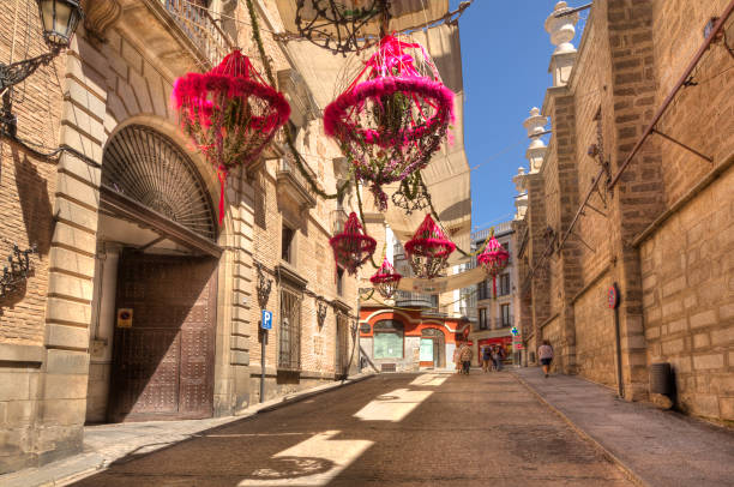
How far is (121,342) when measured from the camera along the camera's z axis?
11.1 meters

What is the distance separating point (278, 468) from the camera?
5914 mm

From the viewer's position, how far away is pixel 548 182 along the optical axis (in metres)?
23.9

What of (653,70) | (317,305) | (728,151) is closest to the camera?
(728,151)

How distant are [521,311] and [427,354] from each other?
1084 cm

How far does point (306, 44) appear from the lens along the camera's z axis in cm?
1109

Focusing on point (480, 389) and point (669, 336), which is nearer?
point (669, 336)

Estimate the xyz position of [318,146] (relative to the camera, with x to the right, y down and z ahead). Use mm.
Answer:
(-1648, -3276, 20891)

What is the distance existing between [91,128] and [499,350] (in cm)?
2456

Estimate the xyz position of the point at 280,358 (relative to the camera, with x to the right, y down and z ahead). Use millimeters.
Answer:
(-2176, 2866, 15406)

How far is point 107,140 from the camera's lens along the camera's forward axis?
8.09m

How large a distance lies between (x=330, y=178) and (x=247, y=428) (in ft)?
46.8

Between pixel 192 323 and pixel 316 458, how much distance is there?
19.0 feet

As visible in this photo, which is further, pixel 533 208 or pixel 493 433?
pixel 533 208

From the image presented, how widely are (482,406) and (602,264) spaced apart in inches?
233

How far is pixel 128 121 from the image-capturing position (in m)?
8.79

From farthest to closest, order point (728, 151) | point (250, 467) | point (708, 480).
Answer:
point (728, 151) → point (250, 467) → point (708, 480)

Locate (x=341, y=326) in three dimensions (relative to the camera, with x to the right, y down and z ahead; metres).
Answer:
(-0.99, 3.19, 23.56)

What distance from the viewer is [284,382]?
15.6 metres

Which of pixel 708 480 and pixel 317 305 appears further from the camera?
pixel 317 305

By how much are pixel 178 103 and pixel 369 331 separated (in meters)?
32.9

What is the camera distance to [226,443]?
779 cm

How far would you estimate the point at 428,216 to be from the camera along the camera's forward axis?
510 inches
